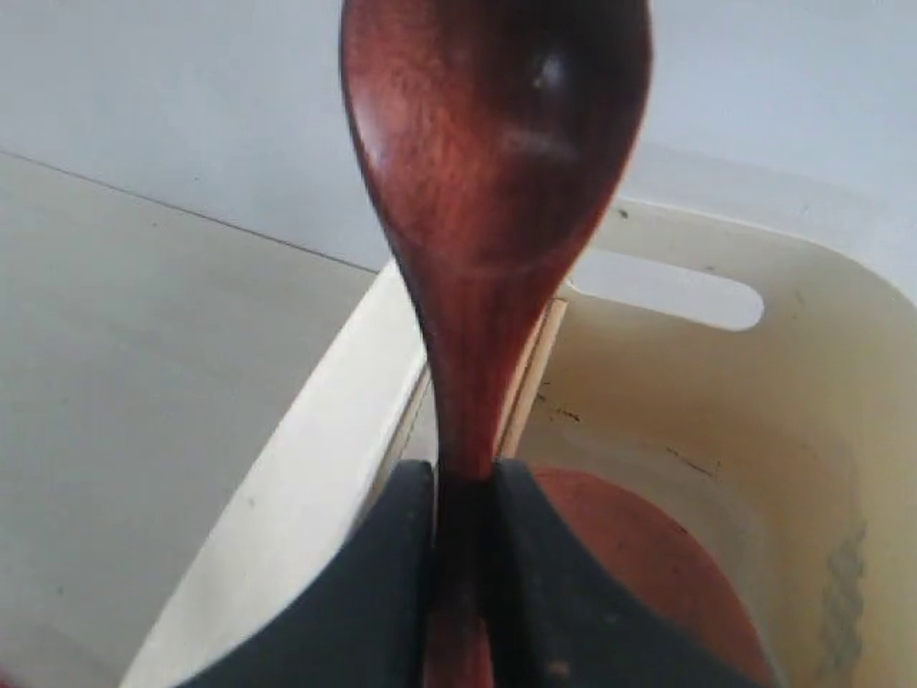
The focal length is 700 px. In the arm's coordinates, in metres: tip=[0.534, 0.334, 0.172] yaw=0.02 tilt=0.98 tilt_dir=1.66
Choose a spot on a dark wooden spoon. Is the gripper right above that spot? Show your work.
Dark wooden spoon: pixel (489, 214)
Going straight down, the gripper lands at: (464, 513)
Offset right in the image ≈ 0.006 m
Offset up in the image ≈ 0.024 m
Image right, in the arm's axes = (cos(yaw), sin(yaw)) = (cos(0.02), sin(0.02)) = (1.000, 0.020)
Image up, in the arm's axes = (-sin(yaw), cos(yaw)) = (-0.020, 1.000)
Move = offset right · image right + offset up · image up = 0.006 · (1.000, 0.020) + 0.024 · (-0.020, 1.000) = (0.006, 0.024) m
Goal = tip + move = (0.534, 0.334) + (0.006, 0.024) = (0.540, 0.358) m
Distance to move = √(0.006² + 0.024²) = 0.025 m
Lined up (within 0.02 m)? 0.025 ≥ 0.02, so no
